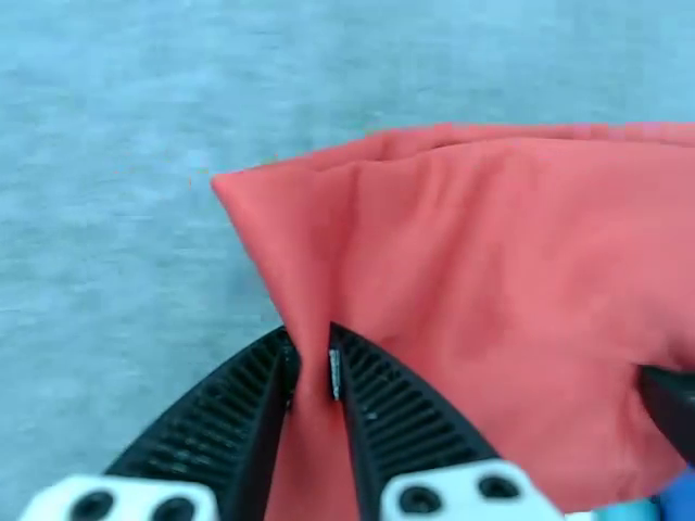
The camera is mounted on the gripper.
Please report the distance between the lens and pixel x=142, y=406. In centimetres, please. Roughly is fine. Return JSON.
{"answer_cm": 23}
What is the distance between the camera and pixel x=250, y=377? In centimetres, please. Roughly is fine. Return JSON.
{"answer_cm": 11}
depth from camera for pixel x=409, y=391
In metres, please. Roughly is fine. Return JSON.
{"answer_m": 0.10}
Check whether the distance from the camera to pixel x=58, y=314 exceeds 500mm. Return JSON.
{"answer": false}
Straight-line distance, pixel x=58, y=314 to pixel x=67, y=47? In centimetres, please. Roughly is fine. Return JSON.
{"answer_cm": 12}
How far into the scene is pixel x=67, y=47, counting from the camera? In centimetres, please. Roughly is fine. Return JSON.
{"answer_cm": 23}
